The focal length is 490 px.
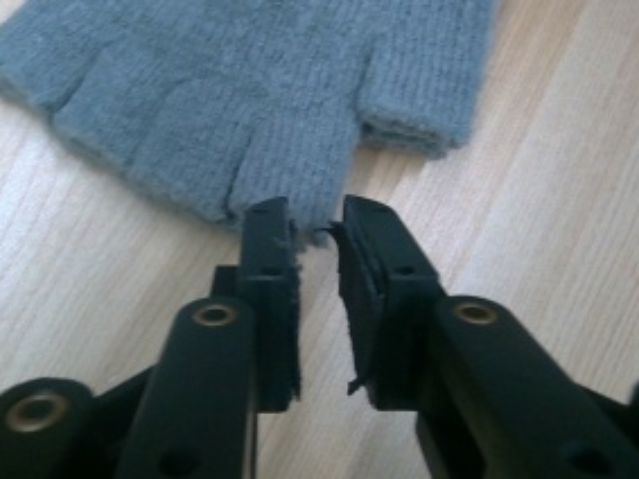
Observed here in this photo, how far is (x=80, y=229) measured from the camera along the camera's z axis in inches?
4.84

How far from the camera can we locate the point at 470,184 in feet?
0.472

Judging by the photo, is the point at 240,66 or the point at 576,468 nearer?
the point at 576,468

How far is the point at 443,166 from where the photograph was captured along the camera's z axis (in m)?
0.143

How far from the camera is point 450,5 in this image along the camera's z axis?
131mm

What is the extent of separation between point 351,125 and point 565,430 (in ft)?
0.284

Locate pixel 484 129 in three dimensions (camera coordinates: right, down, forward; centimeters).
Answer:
(4.8, -3.2, 14.7)

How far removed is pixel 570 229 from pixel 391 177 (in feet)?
0.180

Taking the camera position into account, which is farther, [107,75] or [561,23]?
[561,23]

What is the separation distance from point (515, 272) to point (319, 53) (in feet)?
0.266

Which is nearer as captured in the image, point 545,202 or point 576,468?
point 576,468

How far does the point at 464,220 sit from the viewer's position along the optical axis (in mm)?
142

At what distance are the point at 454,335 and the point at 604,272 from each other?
9.9cm

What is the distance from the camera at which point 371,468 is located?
128 millimetres

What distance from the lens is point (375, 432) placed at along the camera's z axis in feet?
0.426

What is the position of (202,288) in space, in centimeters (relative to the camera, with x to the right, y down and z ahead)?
(-3.1, 1.3, 12.6)

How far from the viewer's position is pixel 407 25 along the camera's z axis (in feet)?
0.423

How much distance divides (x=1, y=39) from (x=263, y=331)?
10.2cm

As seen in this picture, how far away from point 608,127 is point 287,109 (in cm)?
10.0

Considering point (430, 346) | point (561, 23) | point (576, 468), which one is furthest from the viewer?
point (561, 23)

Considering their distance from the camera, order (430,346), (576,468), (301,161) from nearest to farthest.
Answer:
1. (576,468)
2. (430,346)
3. (301,161)

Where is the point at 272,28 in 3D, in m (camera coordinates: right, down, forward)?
(-0.012, -0.055, 0.127)

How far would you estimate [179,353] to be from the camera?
0.065 metres
